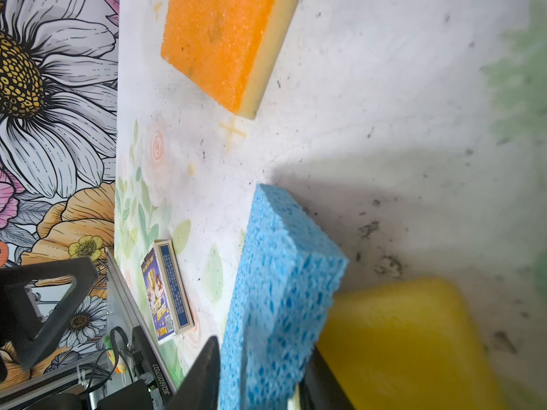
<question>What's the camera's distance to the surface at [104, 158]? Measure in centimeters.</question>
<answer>41.3 centimeters</answer>
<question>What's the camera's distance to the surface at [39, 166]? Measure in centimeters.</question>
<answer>35.3 centimeters</answer>
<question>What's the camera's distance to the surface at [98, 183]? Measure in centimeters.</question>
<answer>41.8 centimeters</answer>
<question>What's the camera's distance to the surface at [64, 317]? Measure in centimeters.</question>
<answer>13.1 centimeters</answer>
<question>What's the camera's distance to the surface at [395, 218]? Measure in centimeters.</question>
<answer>9.5 centimeters</answer>
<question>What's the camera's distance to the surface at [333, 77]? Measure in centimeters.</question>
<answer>11.2 centimeters</answer>
